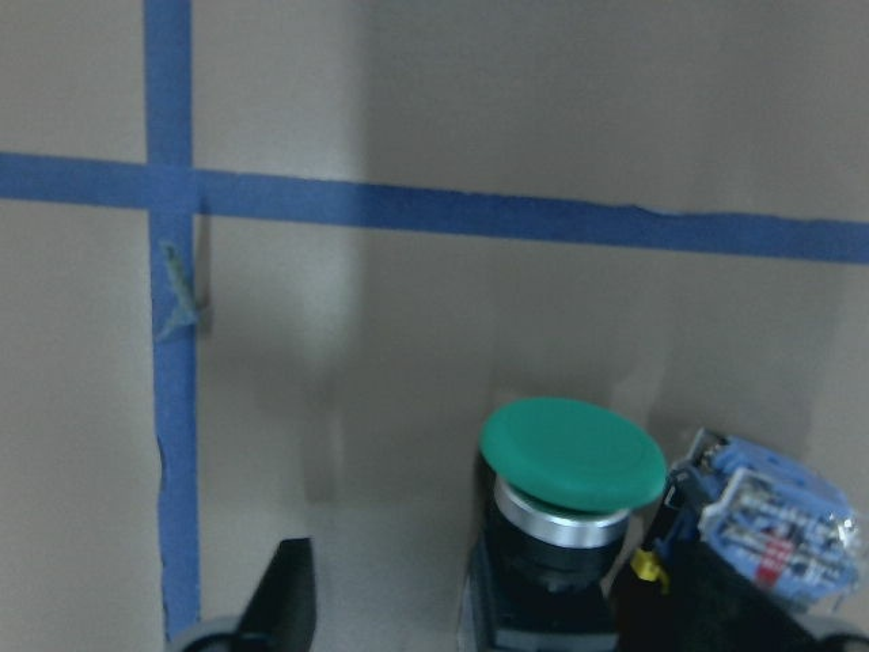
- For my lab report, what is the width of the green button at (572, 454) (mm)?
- 39 millimeters
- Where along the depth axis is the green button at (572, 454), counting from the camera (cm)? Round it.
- 13 centimeters
